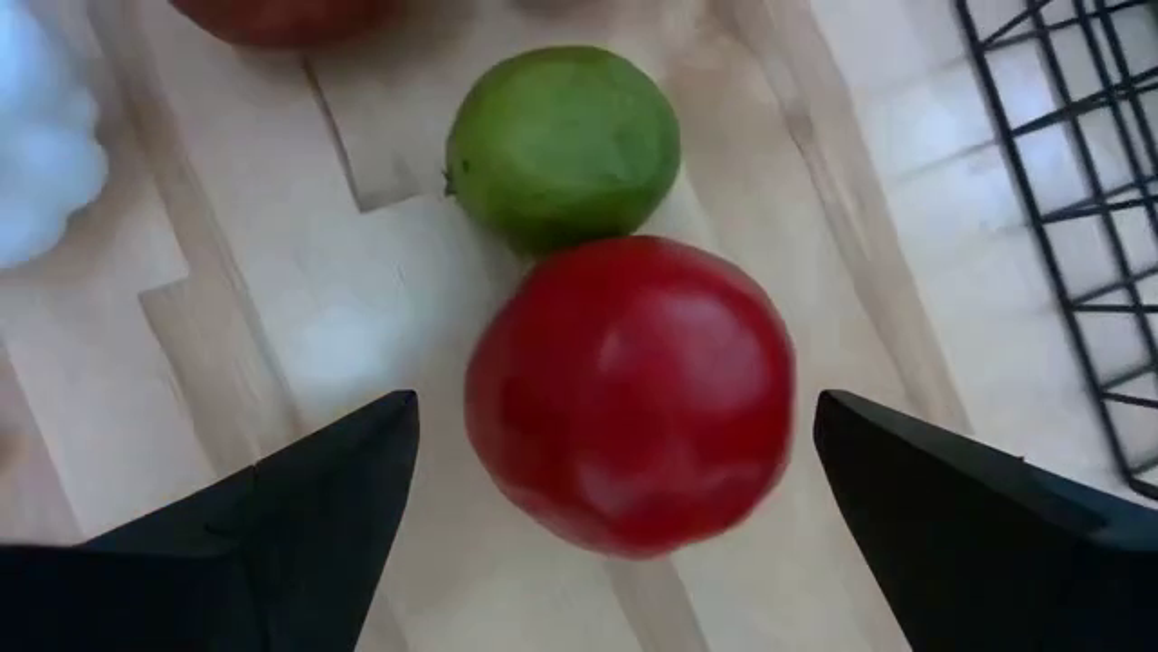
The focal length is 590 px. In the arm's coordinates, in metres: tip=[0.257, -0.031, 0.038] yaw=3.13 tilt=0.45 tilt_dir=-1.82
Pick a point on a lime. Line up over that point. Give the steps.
Lime: pixel (563, 147)
Going straight down, the gripper lands at: (633, 421)
Error right in the image ≈ -0.012 m
Error up in the image ≈ 0.055 m
Image right, in the arm's axes = (cos(yaw), sin(yaw)) = (cos(3.13), sin(3.13)) = (-1.000, 0.012)
Image up, in the arm's axes = (-sin(yaw), cos(yaw)) = (-0.012, -1.000)
Move = error right · image right + error up · image up = -0.012 · (-1.000, 0.012) + 0.055 · (-0.012, -1.000) = (0.011, -0.055) m
Target = tip + move = (0.257, -0.031) + (0.011, -0.055) = (0.268, -0.086) m
Length of the move = √(0.011² + (-0.055)²) = 0.056 m
Lined up before moving (within 0.02 m)? 0.056 ≥ 0.02, so no
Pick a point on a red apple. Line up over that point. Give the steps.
Red apple: pixel (630, 392)
Going straight down, the gripper lands at: (633, 421)
Error right in the image ≈ -0.002 m
Error up in the image ≈ 0.006 m
Image right, in the arm's axes = (cos(yaw), sin(yaw)) = (cos(3.13), sin(3.13)) = (-1.000, 0.012)
Image up, in the arm's axes = (-sin(yaw), cos(yaw)) = (-0.012, -1.000)
Move = error right · image right + error up · image up = -0.002 · (-1.000, 0.012) + 0.006 · (-0.012, -1.000) = (0.002, -0.006) m
Target = tip + move = (0.257, -0.031) + (0.002, -0.006) = (0.259, -0.037) m
Length of the move = √(0.002² + (-0.006)²) = 0.006 m
Lined up before moving (within 0.02 m)? 0.006 < 0.02, so yes
